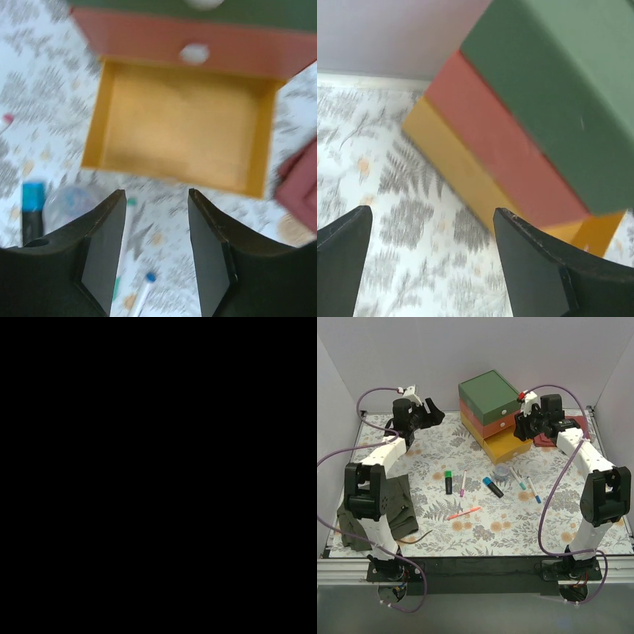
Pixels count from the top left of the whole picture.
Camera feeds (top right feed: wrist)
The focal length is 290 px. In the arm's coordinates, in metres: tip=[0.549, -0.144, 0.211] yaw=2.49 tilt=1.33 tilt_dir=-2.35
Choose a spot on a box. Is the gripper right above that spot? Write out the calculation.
Box: at (550, 110)
Where the gripper would land: (352, 259)
Gap right in the picture ≈ 0.103 m
Gap up in the picture ≈ 0.100 m
Picture right, in the arm's axes = (cos(yaw), sin(yaw)) = (cos(2.49), sin(2.49)) = (-0.795, 0.606)
Picture up, in the arm's axes = (-sin(yaw), cos(yaw)) = (-0.606, -0.795)
Move = gap right · picture right + gap up · picture up = 0.103 · (-0.795, 0.606) + 0.100 · (-0.606, -0.795) = (-0.142, -0.017) m
Target = tip + move = (0.549, -0.144) + (-0.142, -0.017) = (0.407, -0.161) m
Length of the move = √((-0.142)² + (-0.017)²) = 0.143 m
Lined up (within 0.02 m)? 0.143 ≥ 0.02, so no
